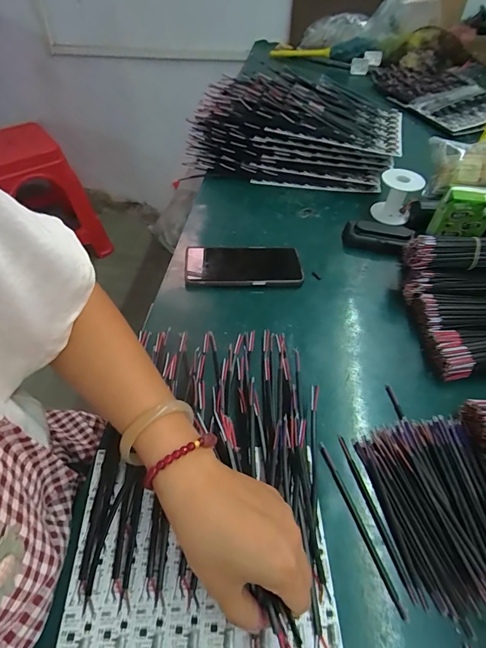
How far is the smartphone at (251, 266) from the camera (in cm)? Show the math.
Opposite edges: (184, 266), (301, 266)
Real size across the view ≈ 16.6 cm
Apparent size = 301 - 184 = 117 px
Focal length ≈ 370 px
Depth = focal length * real size / apparent size = 370 * 16.6 / 117 = 52.5 cm
